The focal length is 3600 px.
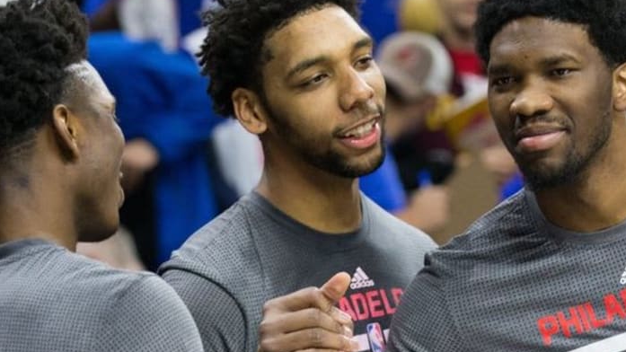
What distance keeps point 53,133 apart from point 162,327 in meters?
0.67

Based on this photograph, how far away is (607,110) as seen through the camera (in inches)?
340

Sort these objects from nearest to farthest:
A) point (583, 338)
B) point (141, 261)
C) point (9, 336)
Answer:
point (9, 336) < point (583, 338) < point (141, 261)

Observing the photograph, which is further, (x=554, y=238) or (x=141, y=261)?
(x=141, y=261)

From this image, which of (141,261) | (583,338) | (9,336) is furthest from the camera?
(141,261)

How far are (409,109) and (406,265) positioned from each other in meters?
5.42

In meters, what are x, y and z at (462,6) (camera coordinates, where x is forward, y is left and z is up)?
(16.66, -0.69, 0.78)

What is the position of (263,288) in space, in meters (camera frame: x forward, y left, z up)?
(8.67, 0.12, -0.27)

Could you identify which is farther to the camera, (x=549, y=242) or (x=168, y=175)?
(x=168, y=175)

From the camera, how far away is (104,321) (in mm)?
6930

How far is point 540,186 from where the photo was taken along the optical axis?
8537 mm

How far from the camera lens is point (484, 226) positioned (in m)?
8.86

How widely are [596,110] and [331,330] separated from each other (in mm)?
1165

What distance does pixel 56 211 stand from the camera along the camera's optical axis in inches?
295

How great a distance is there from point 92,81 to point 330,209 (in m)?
1.54

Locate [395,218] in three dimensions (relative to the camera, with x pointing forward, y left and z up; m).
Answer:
(9.76, -0.22, -0.12)

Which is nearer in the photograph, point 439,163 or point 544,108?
point 544,108

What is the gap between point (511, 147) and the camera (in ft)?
28.2

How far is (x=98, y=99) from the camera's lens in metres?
7.69

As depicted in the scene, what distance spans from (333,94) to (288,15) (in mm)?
270

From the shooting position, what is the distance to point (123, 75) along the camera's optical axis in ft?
44.9

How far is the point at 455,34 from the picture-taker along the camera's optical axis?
16719 millimetres

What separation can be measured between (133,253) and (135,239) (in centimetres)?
33
